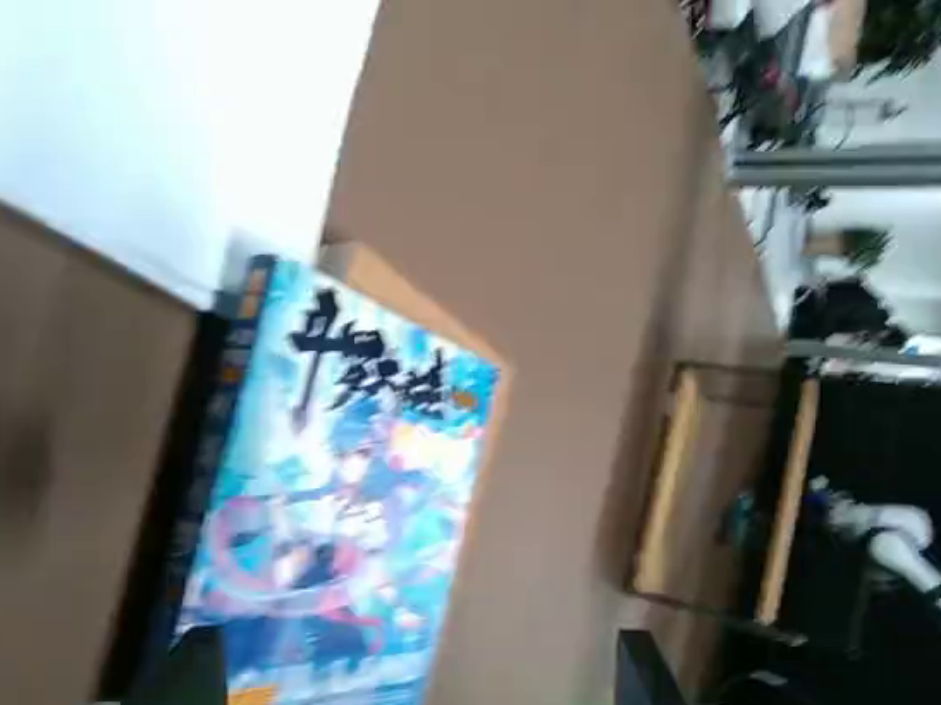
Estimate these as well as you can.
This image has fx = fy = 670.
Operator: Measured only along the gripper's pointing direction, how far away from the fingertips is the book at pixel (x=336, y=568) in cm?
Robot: 10.9 cm
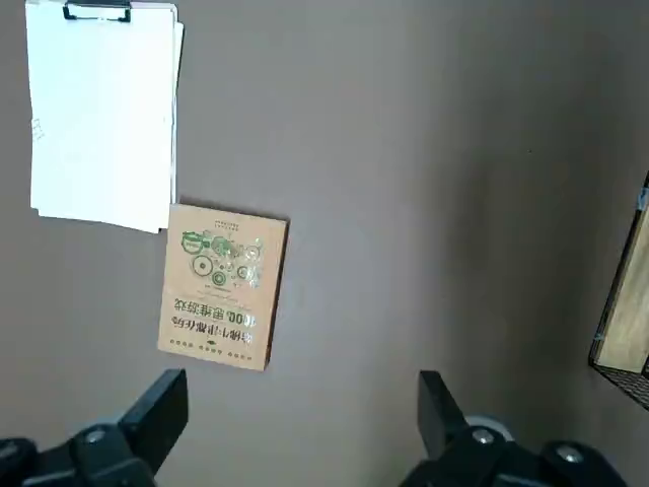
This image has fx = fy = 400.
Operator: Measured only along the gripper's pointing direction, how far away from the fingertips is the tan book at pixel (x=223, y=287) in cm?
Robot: 41.8 cm
